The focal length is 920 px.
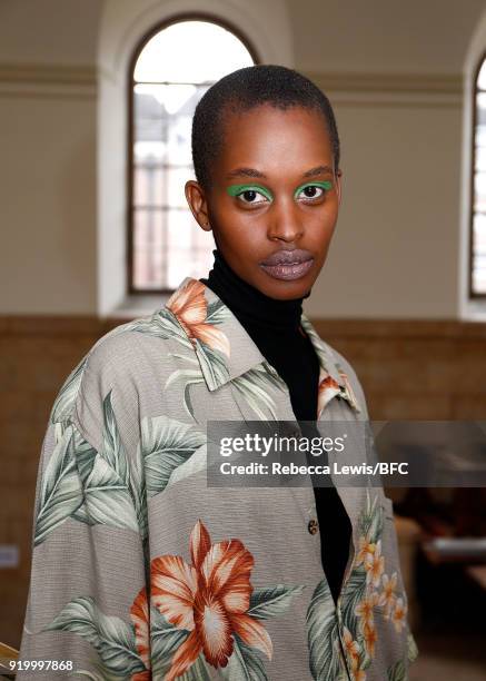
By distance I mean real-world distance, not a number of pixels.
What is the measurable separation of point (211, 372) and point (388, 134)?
15.1 ft

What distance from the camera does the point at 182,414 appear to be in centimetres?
106

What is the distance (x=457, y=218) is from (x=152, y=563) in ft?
15.7

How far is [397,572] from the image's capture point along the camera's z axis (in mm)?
1318

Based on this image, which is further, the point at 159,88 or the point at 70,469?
the point at 159,88

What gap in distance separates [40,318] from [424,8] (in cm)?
290

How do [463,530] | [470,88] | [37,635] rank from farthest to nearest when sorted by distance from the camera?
[470,88], [463,530], [37,635]

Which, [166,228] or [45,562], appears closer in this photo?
[45,562]

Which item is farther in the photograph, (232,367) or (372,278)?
(372,278)

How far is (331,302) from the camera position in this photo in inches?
216

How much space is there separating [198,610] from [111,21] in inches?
196

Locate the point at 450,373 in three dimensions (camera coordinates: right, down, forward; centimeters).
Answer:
(128, 20, 563)

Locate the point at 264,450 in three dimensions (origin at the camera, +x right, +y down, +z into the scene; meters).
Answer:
(0.03, 0.13, 1.10)

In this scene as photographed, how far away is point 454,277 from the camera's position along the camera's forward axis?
18.0ft

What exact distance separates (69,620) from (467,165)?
17.1 feet

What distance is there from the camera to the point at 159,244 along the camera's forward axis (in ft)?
20.3

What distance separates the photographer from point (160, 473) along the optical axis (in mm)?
1044

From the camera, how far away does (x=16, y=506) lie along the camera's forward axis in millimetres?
5566

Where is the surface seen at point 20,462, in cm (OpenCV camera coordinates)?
(-134, 73, 554)

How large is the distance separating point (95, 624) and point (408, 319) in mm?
4659

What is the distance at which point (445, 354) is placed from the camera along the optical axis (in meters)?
5.61

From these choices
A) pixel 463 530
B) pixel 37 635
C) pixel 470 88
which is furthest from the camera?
pixel 470 88

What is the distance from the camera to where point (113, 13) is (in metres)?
5.48
